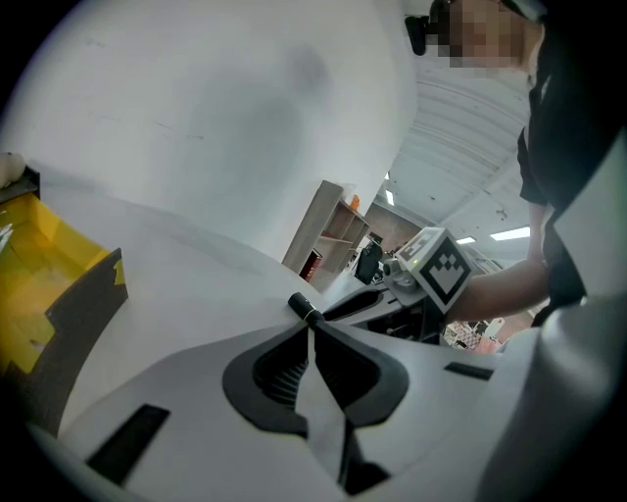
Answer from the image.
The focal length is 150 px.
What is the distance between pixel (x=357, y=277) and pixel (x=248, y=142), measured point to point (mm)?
1736 mm

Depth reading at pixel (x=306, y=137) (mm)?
517 mm

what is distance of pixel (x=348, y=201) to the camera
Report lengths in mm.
748 mm

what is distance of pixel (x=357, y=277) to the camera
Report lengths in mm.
1783 mm

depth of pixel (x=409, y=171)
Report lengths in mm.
2685 mm

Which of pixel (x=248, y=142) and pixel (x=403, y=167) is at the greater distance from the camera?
Pixel (x=403, y=167)

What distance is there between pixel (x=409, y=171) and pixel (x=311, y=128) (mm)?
3309 mm

